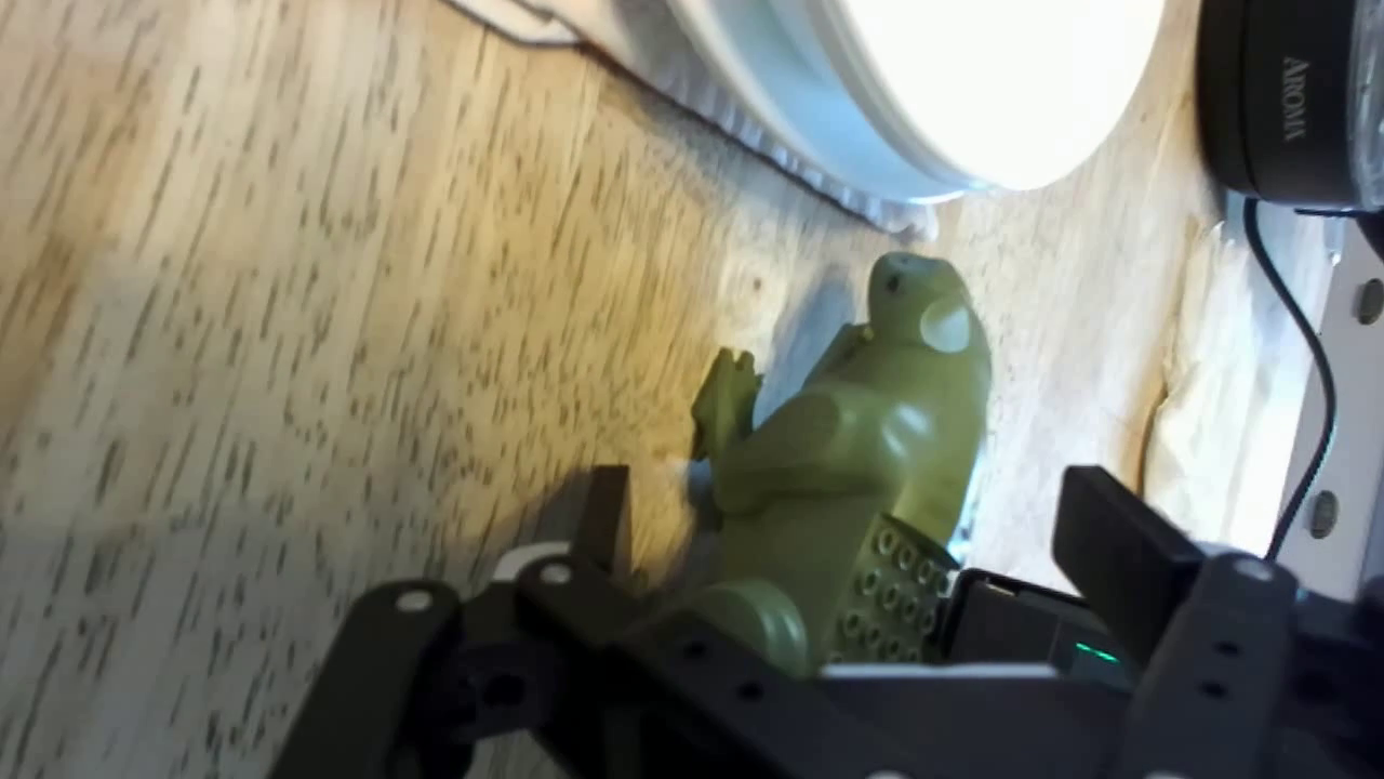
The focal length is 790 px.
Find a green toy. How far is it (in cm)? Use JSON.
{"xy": [838, 483], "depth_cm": 15.9}
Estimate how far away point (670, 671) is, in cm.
8.7
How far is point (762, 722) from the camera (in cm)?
7.9
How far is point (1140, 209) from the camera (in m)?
0.334
